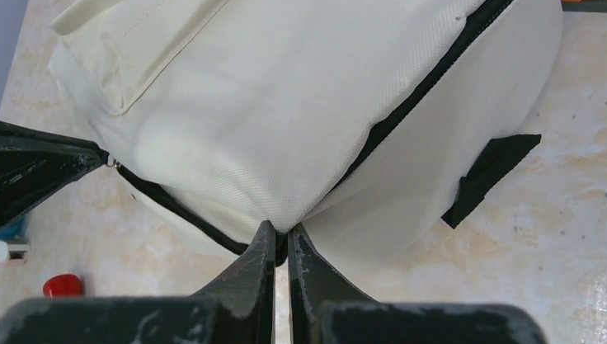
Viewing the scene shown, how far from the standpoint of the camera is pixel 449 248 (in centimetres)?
24.7

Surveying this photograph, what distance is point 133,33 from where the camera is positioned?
9.31 inches

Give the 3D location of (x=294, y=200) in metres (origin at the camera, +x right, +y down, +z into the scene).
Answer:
(-0.004, 0.011, 0.137)

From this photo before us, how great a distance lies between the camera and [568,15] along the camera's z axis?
0.803ft

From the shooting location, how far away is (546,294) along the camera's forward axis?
0.716 ft

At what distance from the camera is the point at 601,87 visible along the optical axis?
22.8cm

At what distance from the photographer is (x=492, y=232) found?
0.238m

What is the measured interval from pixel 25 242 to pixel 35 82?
0.255m

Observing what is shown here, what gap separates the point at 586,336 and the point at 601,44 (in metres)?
0.181

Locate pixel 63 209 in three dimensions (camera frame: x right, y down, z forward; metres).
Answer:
(-0.309, 0.049, 0.448)

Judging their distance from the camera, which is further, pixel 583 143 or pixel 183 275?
pixel 183 275

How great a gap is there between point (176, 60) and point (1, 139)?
11.4 cm

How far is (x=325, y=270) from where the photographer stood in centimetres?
9.3

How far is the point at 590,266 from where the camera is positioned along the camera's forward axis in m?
0.212

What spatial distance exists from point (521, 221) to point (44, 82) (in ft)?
2.098

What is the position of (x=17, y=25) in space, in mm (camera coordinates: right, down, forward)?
(-530, -272, 645)

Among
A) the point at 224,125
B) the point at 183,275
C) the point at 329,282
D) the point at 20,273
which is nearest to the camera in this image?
the point at 329,282

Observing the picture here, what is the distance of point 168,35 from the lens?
22.9 cm

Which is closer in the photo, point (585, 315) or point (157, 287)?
point (585, 315)

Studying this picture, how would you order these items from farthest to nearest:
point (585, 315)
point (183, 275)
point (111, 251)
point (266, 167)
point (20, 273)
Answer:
1. point (20, 273)
2. point (111, 251)
3. point (183, 275)
4. point (585, 315)
5. point (266, 167)

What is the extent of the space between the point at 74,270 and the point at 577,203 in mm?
493

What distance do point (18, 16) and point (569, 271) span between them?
2.904ft

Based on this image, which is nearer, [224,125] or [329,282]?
[329,282]
